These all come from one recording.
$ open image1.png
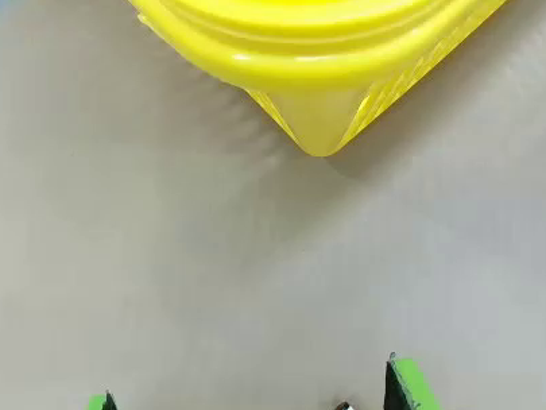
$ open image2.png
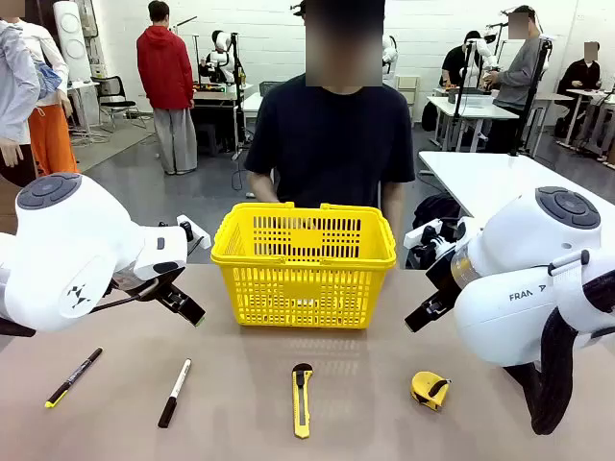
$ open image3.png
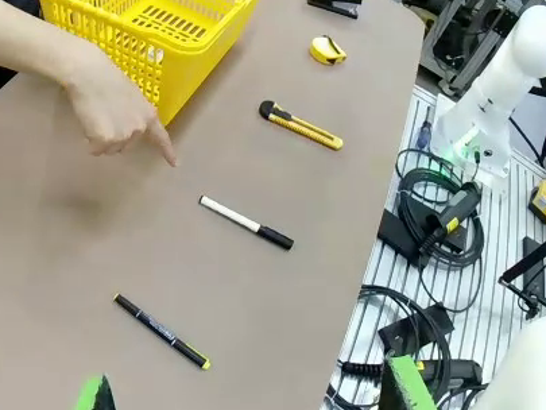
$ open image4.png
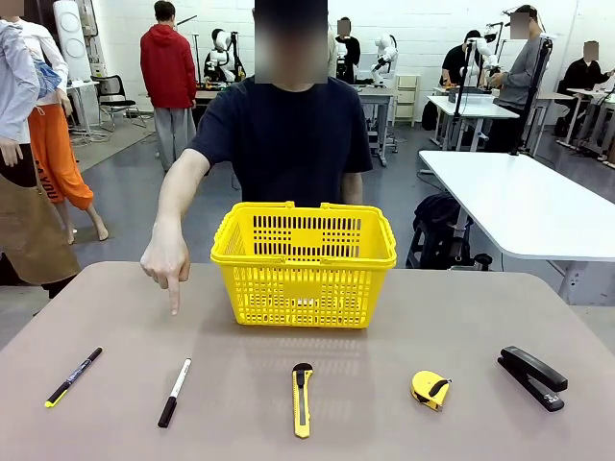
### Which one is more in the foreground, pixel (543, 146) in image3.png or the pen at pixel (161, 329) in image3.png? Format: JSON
{"estimate": "pen at pixel (161, 329) in image3.png"}

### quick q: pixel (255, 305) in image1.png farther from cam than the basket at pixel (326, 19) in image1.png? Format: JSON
{"estimate": true}

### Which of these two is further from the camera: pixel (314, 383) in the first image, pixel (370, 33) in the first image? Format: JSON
{"estimate": "pixel (314, 383) in the first image"}

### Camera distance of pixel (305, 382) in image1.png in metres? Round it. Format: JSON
{"estimate_m": 0.23}

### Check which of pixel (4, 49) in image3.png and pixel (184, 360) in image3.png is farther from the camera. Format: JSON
{"estimate": "pixel (184, 360) in image3.png"}

